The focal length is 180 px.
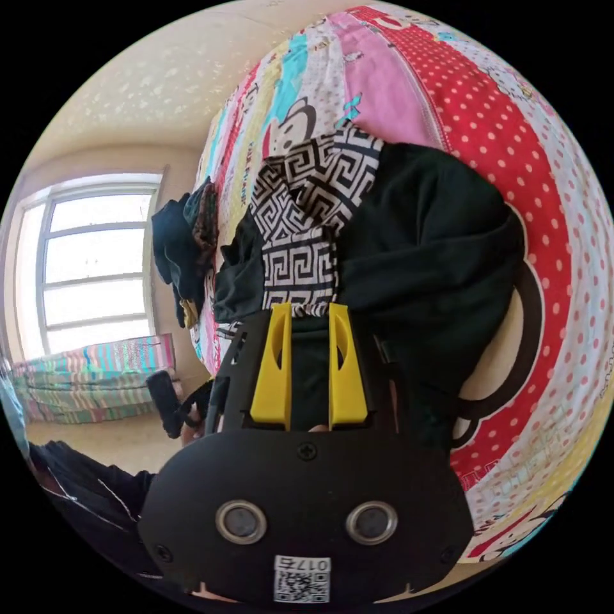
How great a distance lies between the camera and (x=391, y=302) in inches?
4.71

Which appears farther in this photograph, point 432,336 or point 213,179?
point 213,179

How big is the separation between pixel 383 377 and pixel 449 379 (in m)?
0.068

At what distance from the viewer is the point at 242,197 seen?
27.5 centimetres

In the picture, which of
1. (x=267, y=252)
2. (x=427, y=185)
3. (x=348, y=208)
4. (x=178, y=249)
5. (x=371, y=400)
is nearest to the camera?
(x=371, y=400)

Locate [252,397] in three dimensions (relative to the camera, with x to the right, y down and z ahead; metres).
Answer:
(-0.022, 0.033, 0.065)

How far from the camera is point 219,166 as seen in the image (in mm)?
423

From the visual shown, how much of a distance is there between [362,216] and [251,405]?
15.1 centimetres

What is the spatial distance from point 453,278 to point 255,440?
0.415 feet

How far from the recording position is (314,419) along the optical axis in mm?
200

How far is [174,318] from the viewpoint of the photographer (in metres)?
1.026

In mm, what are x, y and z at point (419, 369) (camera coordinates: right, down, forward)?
(79, 39, 108)

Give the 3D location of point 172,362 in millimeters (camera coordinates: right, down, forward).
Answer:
(-913, 326, 987)

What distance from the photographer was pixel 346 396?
0.066 meters

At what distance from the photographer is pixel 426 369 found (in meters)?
0.105

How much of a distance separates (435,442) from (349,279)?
147mm

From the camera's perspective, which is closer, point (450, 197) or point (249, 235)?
point (450, 197)

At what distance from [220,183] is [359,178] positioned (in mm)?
467

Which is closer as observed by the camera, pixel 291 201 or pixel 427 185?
pixel 427 185

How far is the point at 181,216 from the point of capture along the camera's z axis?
1.257 ft

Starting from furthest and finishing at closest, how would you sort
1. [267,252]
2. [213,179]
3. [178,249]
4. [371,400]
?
[213,179]
[178,249]
[267,252]
[371,400]

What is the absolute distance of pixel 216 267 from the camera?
40.7 cm
